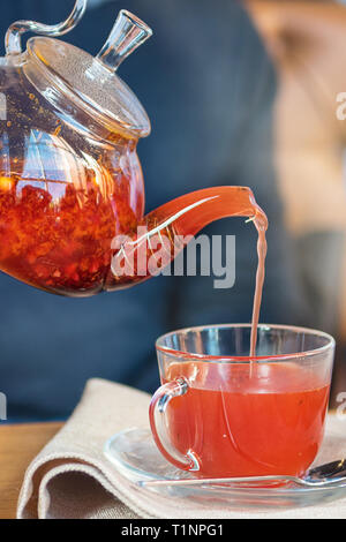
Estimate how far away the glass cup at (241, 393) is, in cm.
61.7
